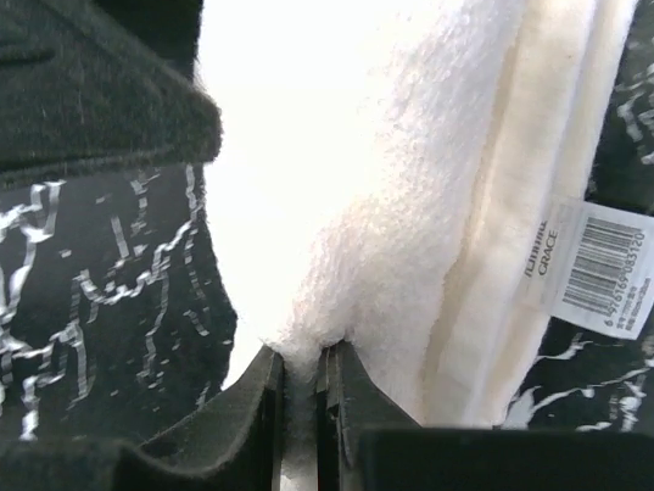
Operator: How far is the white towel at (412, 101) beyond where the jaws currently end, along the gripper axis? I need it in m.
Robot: 0.018 m more.
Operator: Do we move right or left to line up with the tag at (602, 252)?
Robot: The tag at (602, 252)? right.
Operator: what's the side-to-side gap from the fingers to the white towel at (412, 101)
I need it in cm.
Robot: It's 2.5 cm right.
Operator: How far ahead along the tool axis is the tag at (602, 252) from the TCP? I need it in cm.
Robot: Roughly 1.0 cm.
